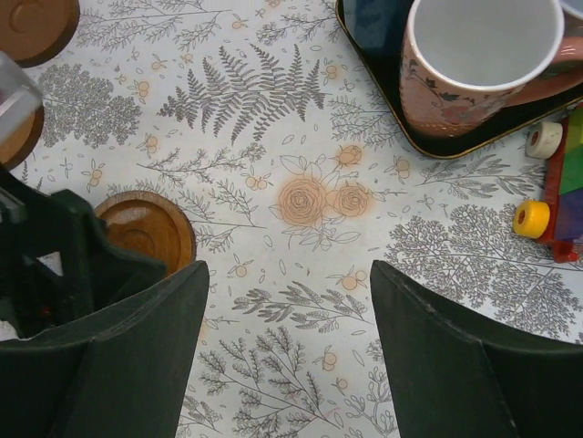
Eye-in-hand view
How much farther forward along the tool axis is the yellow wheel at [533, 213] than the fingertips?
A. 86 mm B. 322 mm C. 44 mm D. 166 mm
A.
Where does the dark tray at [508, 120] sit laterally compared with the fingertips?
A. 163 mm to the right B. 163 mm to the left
A.
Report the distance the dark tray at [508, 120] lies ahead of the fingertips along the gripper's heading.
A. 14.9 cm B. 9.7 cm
A.
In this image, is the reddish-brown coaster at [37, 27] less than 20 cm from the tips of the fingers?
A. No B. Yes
A.
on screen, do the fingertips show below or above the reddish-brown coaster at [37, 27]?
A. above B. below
B.
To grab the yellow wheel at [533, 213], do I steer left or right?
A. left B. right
B.
